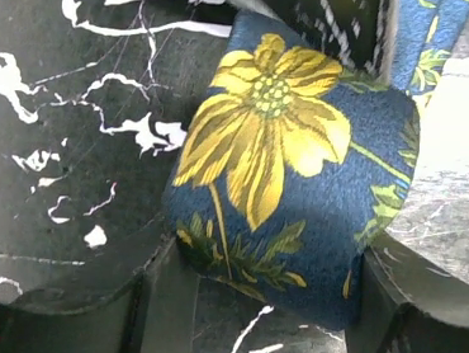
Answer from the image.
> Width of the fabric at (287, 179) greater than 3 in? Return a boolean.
false
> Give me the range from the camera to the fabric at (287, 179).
approx. 3.7 in
